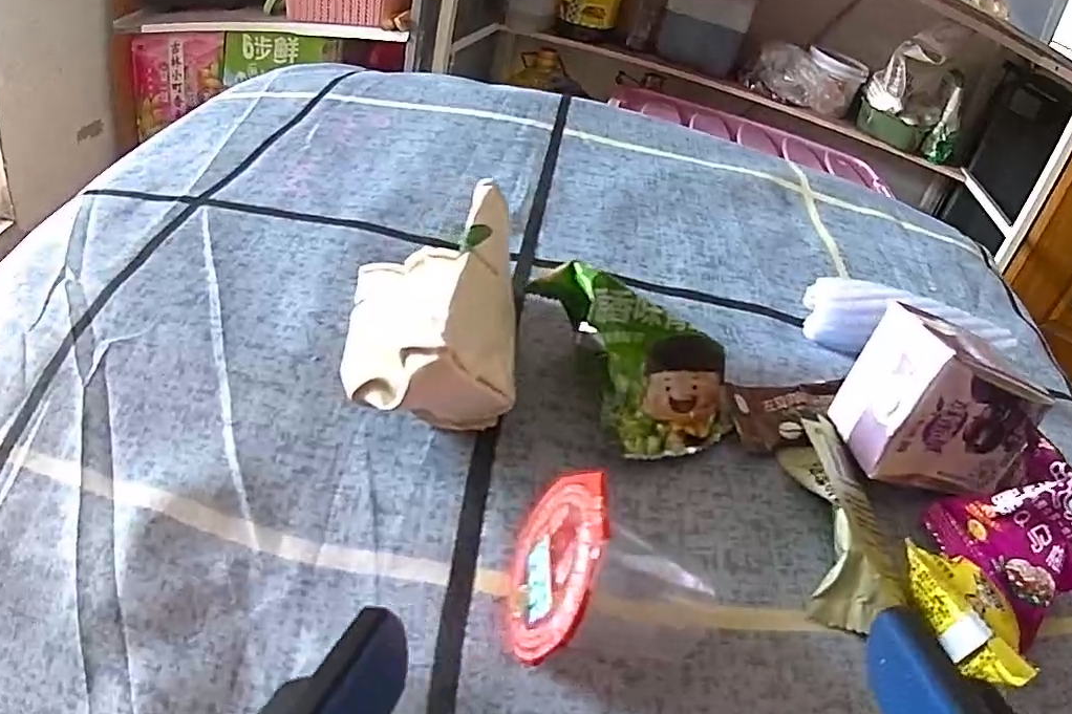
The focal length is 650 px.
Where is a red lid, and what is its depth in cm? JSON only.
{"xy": [560, 566], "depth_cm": 13.8}
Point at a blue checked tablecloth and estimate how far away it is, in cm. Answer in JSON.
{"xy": [171, 450], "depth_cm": 15.5}
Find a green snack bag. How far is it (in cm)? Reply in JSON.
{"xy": [654, 375], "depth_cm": 20.8}
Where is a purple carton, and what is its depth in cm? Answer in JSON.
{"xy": [941, 407], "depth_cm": 18.7}
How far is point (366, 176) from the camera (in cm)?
28.5
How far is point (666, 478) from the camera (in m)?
0.201
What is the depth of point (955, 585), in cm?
16.2
